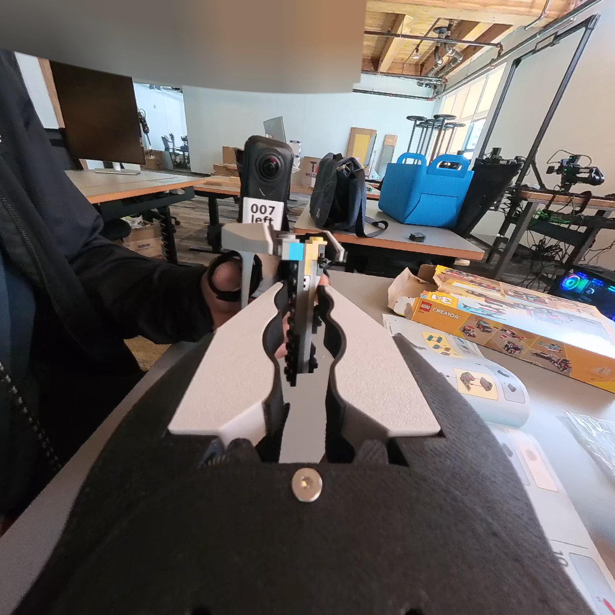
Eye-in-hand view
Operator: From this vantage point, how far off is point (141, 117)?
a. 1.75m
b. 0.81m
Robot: a.
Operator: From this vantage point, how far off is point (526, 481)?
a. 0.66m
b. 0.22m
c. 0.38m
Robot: b.
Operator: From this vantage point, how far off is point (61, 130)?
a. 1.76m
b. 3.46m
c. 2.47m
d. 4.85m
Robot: a.
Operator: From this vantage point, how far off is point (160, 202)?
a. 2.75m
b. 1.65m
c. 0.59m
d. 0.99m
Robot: b.
